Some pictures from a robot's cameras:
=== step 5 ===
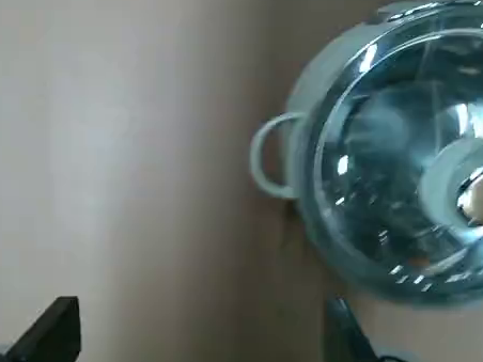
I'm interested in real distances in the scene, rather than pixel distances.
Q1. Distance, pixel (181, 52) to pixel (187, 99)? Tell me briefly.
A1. Roughly 0.048 meters in a straight line.

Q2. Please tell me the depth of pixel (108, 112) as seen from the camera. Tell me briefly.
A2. Somewhere near 0.439 meters.

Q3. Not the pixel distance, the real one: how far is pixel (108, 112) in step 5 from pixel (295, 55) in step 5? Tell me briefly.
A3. Straight line: 0.206 meters.

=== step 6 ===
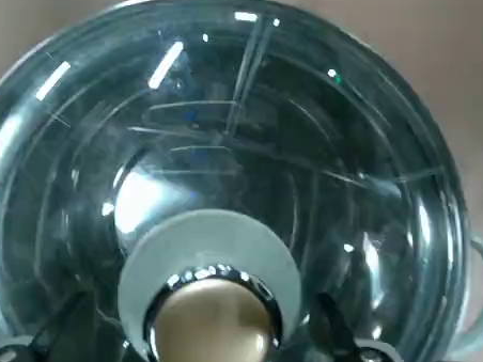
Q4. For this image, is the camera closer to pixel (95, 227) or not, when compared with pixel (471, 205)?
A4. yes

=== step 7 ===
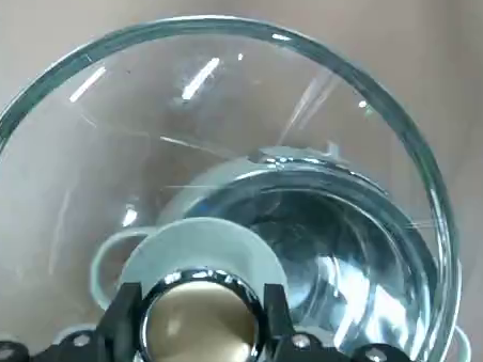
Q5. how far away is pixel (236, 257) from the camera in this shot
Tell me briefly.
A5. Close to 0.151 meters.

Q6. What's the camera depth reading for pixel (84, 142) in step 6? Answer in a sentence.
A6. I'd estimate 0.202 meters.

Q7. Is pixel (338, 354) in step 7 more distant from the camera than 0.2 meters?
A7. no

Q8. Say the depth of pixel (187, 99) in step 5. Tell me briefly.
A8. Somewhere near 0.435 meters.

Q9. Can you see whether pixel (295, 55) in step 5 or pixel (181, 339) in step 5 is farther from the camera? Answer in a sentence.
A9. Pixel (181, 339) in step 5 is more distant.

